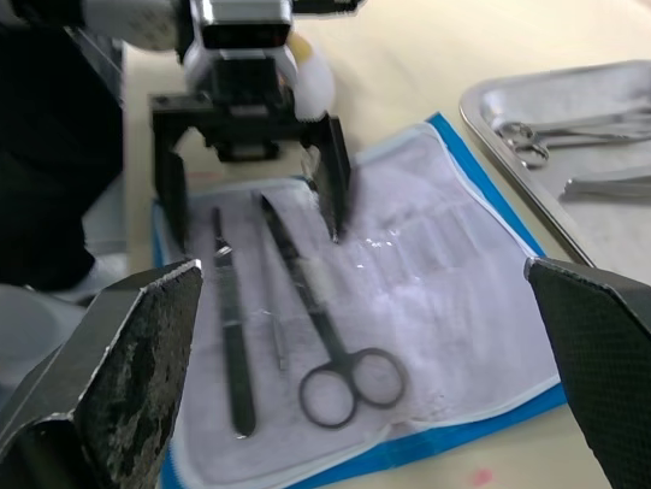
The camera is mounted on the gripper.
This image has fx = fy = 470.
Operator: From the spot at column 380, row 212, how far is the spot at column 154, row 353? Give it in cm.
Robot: 20.1 centimetres
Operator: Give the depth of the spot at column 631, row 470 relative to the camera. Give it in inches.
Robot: 2.7 inches
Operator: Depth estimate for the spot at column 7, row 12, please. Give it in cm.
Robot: 26.8 centimetres
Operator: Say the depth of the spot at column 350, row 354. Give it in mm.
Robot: 206 millimetres
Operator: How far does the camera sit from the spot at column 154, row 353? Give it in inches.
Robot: 2.9 inches
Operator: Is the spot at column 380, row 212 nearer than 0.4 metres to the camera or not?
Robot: yes
